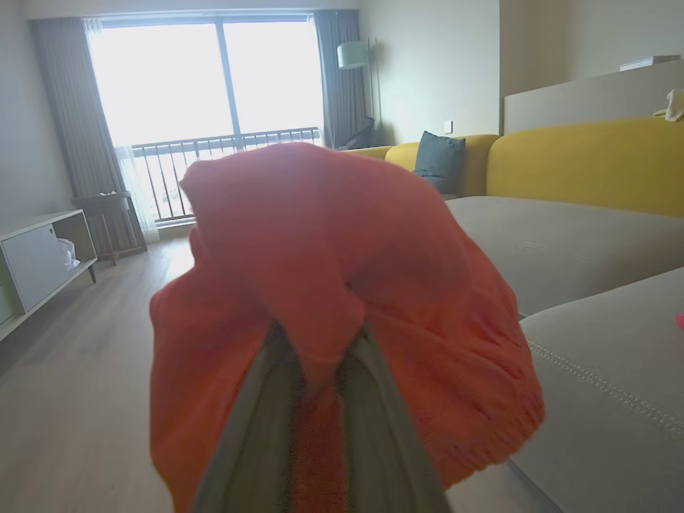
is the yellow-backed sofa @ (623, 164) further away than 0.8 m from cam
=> Yes
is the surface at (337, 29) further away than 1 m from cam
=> Yes
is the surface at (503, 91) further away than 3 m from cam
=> No
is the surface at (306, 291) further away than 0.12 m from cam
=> No
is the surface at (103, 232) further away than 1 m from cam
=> Yes
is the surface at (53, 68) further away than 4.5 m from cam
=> No
